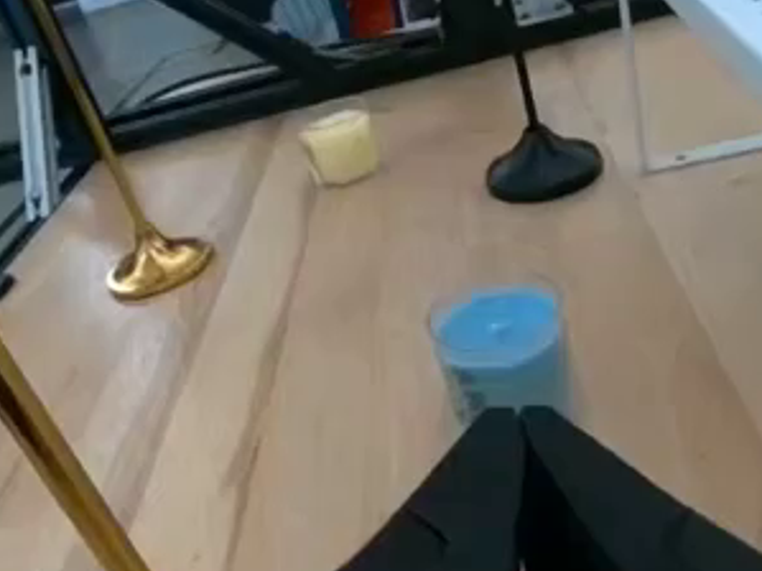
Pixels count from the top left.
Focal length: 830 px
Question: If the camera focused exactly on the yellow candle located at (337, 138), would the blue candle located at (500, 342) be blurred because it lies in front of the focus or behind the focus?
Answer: In front of the focus

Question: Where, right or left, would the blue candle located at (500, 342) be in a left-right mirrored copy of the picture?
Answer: Left

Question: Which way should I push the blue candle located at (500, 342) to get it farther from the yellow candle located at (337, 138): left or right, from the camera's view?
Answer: Right

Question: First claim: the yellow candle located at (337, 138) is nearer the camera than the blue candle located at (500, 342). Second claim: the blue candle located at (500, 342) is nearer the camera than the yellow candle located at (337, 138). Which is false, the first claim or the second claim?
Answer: The first claim

